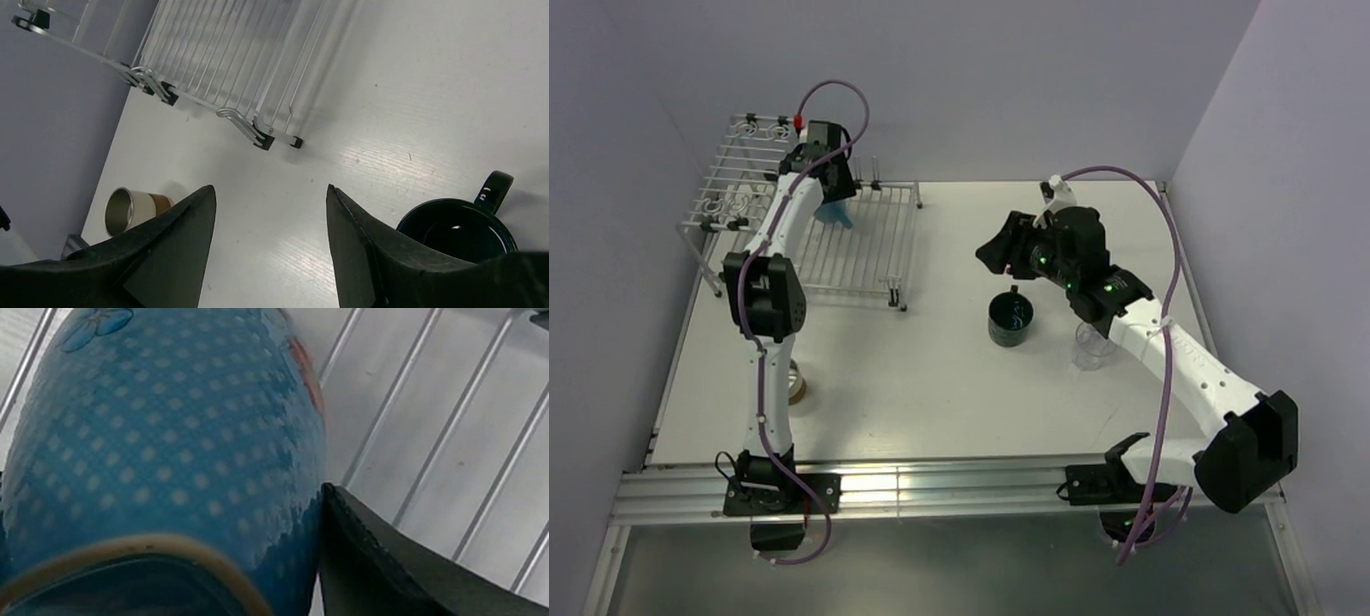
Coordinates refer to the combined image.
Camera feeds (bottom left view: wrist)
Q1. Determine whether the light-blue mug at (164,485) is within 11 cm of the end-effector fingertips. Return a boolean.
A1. true

